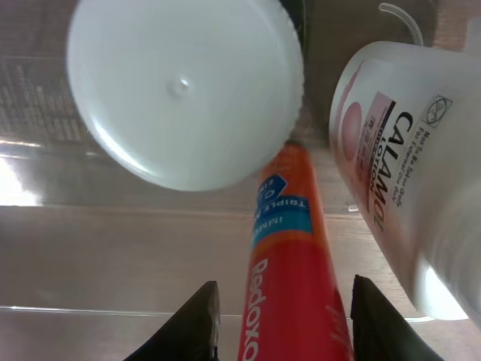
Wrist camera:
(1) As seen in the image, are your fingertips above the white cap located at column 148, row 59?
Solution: No.
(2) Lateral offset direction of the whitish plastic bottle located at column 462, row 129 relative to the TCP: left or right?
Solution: With the gripper as reference, the whitish plastic bottle located at column 462, row 129 sits to the right.
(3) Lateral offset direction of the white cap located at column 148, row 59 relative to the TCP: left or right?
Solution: Horizontally, the white cap located at column 148, row 59 is offset from the gripper to the left.
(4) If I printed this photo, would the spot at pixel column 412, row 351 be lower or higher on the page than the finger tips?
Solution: The spot at pixel column 412, row 351 is lower in the photo.
